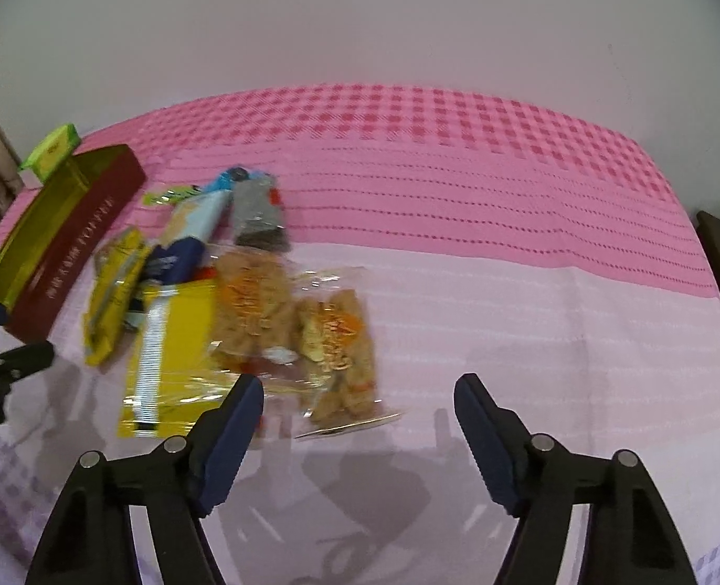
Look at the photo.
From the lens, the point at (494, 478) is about 7.1 centimetres away.
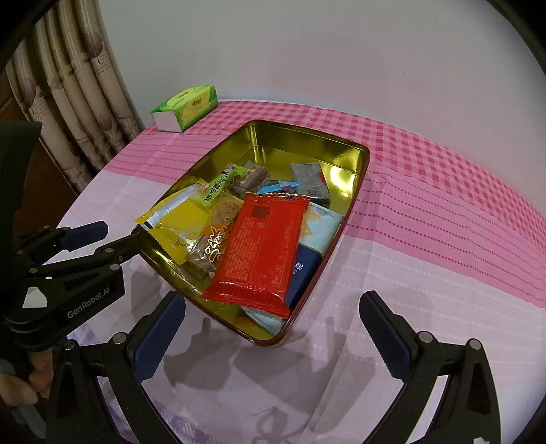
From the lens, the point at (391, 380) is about 12.3 centimetres away.
